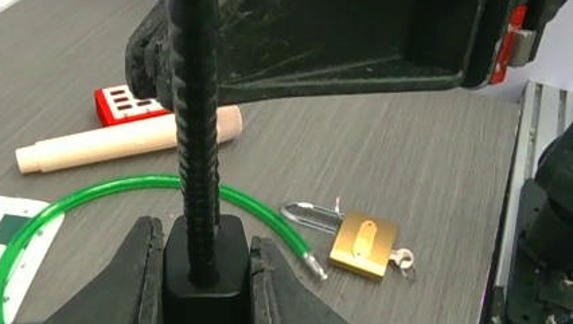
Tell me the distance between the camera and the brass padlock at <365, 242>. Roughly is fine. Say it as you would aloud.
Fifty-four centimetres
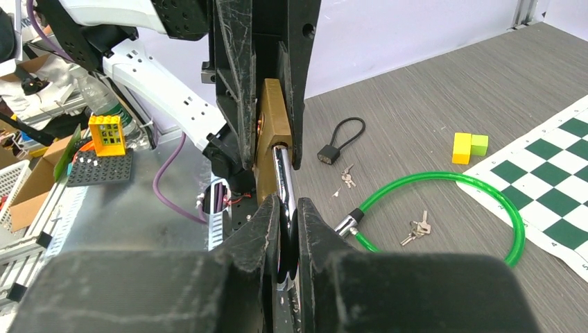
Tell me the distance between the camera and the small black padlock at <331, 149>. Roughly is fine. Say it as you would aloud.
Fifty-nine centimetres
